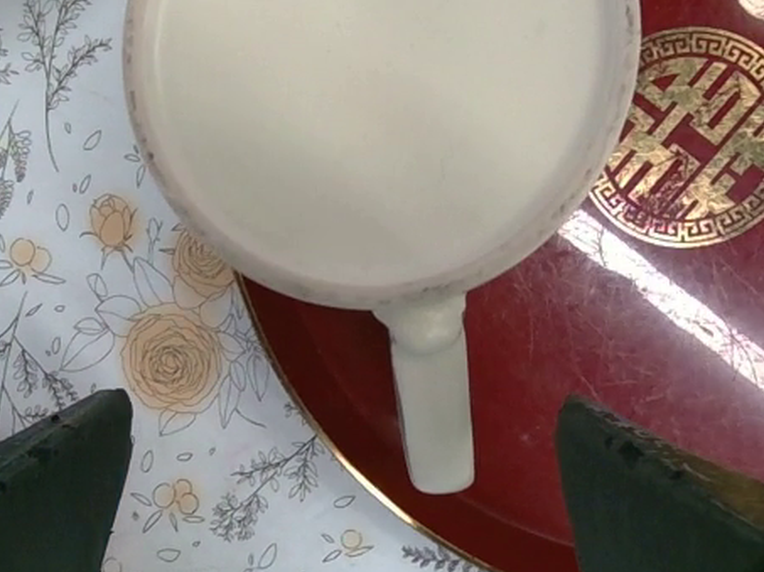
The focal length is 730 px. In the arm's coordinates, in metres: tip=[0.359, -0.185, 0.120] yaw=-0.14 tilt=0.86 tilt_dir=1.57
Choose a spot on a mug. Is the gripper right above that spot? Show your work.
Mug: pixel (383, 46)
Going straight down, the gripper lands at: (391, 362)
Error right in the picture ≈ 0.009 m
Error up in the picture ≈ 0.070 m
Picture right, in the arm's axes = (cos(yaw), sin(yaw)) = (cos(-0.14), sin(-0.14)) = (0.990, -0.140)
Picture up, in the arm's axes = (-sin(yaw), cos(yaw)) = (0.140, 0.990)
Move = error right × picture right + error up × picture up = 0.009 × (0.990, -0.140) + 0.070 × (0.140, 0.990) = (0.019, 0.068) m
Goal = tip + move = (0.359, -0.185) + (0.019, 0.068) = (0.378, -0.117) m
Length of the move = √(0.019² + 0.068²) = 0.071 m
Lined up (within 0.02 m)? 0.071 ≥ 0.02, so no
